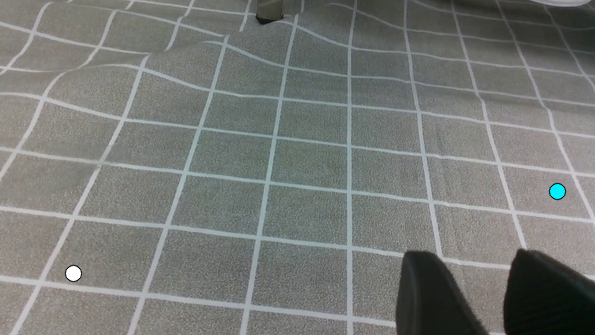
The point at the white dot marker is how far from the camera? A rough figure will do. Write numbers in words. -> Twenty-four centimetres
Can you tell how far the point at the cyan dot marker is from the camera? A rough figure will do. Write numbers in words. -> Thirty-one centimetres
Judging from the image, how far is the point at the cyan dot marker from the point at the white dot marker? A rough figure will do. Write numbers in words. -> Twenty-nine centimetres
